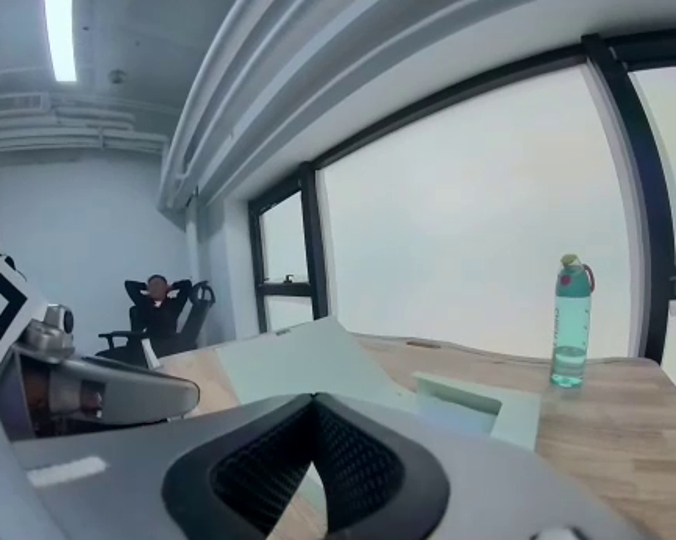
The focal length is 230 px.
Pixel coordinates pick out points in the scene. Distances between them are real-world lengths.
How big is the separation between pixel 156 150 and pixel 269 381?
3113 millimetres

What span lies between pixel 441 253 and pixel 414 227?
0.612 ft

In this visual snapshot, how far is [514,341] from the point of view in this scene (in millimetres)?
828

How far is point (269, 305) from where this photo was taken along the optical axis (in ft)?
7.06

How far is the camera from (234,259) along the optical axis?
2.05 meters

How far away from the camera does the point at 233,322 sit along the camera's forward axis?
6.651 ft

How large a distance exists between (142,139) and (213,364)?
108.44 inches

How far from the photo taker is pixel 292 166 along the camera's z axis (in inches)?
62.20

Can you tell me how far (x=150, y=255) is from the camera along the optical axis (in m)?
2.24

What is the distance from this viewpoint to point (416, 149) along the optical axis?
3.516 ft

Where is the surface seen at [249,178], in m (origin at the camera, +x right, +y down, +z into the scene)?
(-0.672, -0.709, 1.655)

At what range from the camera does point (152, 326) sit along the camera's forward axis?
1.69 meters

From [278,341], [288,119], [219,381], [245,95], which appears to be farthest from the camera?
[288,119]

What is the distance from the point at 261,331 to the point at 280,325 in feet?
0.97

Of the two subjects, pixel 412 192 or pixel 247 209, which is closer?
pixel 412 192

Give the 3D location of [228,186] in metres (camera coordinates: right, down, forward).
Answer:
(-0.965, -0.758, 1.897)

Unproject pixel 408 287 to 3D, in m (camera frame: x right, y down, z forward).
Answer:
(0.360, 0.090, 1.179)

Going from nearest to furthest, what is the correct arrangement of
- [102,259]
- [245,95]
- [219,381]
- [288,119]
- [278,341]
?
[278,341] → [219,381] → [245,95] → [288,119] → [102,259]

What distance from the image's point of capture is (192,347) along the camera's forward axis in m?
1.21

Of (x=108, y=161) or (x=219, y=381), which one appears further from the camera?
(x=108, y=161)

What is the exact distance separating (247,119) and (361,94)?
2.558 ft

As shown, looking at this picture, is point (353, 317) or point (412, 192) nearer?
point (412, 192)

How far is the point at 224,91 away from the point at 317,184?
834 mm
